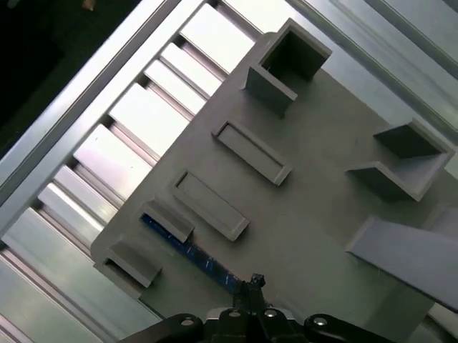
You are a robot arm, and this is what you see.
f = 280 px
What does the grey holder block seen at x=231, y=133 measure lengthwise in inches? Use a full sentence.
Answer: From one end to the other, the grey holder block seen at x=231, y=133 is roughly 2.2 inches.
Tell me how wide the grey holder block seen at x=231, y=133 is. In inches, please. Use a full sentence.
Answer: The real width of the grey holder block seen at x=231, y=133 is roughly 0.7 inches.
